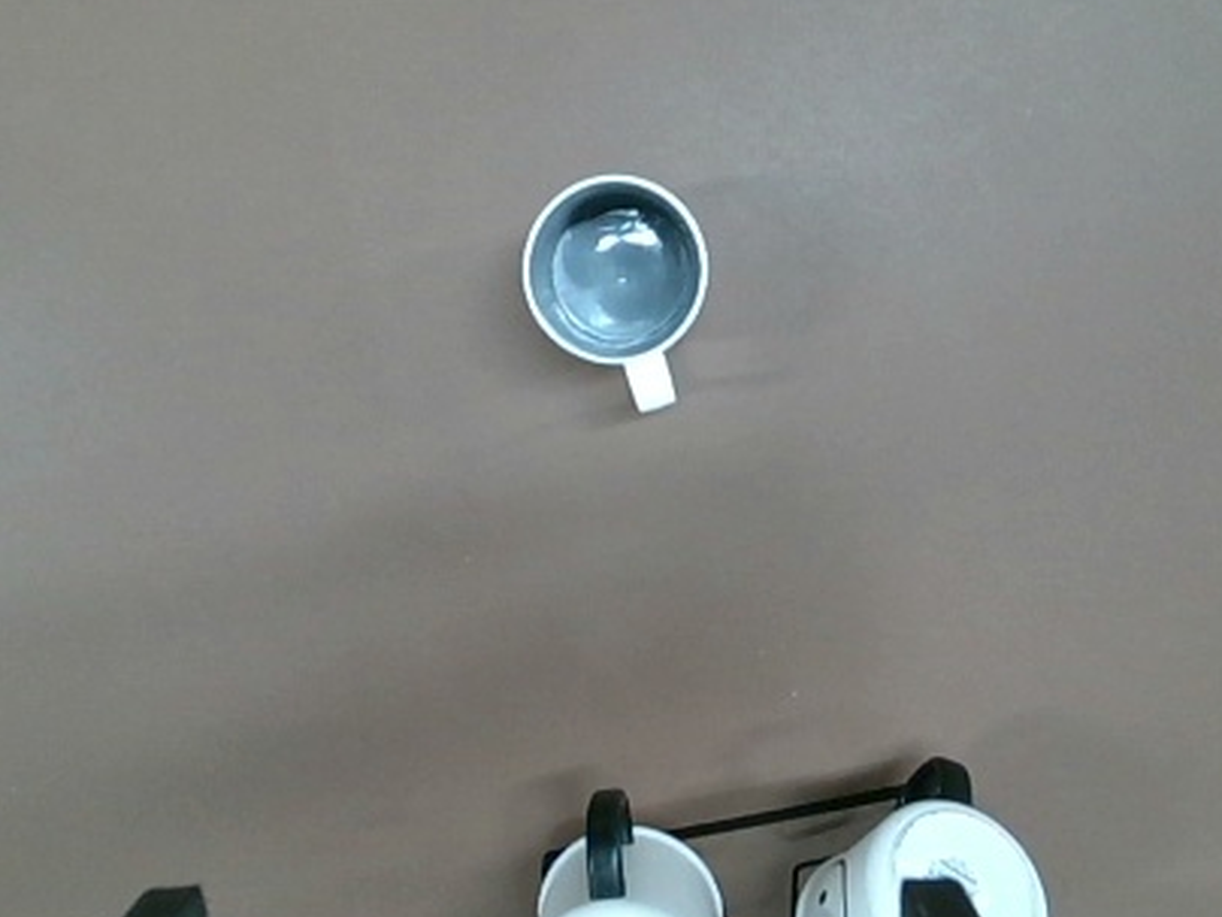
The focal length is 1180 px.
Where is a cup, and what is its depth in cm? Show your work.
Location: (615, 252)
Endpoints: (590, 360), (640, 179)
Apparent size = sqrt((640 - 590)^2 + (360 - 179)^2) = 188 px
True size ≈ 8.5 cm
Depth = focal length * true size / apparent size = 1180 * 8.5 / 188 = 53.4 cm
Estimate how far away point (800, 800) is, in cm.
65.0
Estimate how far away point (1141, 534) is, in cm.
62.0
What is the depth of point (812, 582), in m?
0.63
